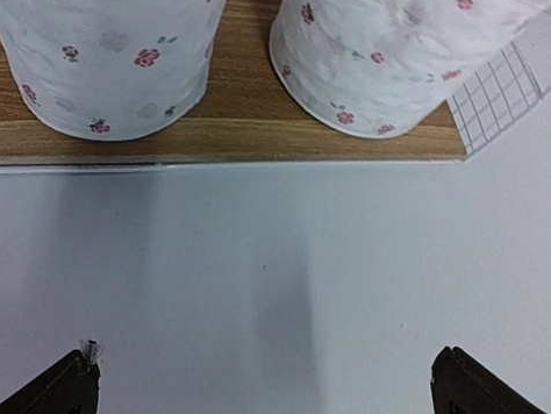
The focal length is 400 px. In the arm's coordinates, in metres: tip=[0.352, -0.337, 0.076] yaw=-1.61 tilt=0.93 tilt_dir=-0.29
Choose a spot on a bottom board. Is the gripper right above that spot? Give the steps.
Bottom board: pixel (248, 120)
Going straight down, the gripper lands at: (214, 368)
Gap right in the image ≈ 0.009 m
Gap up in the image ≈ 0.117 m
Image right, in the arm's axes = (cos(yaw), sin(yaw)) = (cos(-1.61), sin(-1.61)) = (-0.039, -0.999)
Image up, in the arm's axes = (-sin(yaw), cos(yaw)) = (0.999, -0.039)
Move = gap right × image right + gap up × image up = 0.009 × (-0.039, -0.999) + 0.117 × (0.999, -0.039) = (0.117, -0.014) m
Target = tip + move = (0.352, -0.337) + (0.117, -0.014) = (0.469, -0.351) m
Length of the move = √(0.117² + (-0.014)²) = 0.118 m
Lined up (within 0.02 m)? 0.118 ≥ 0.02, so no
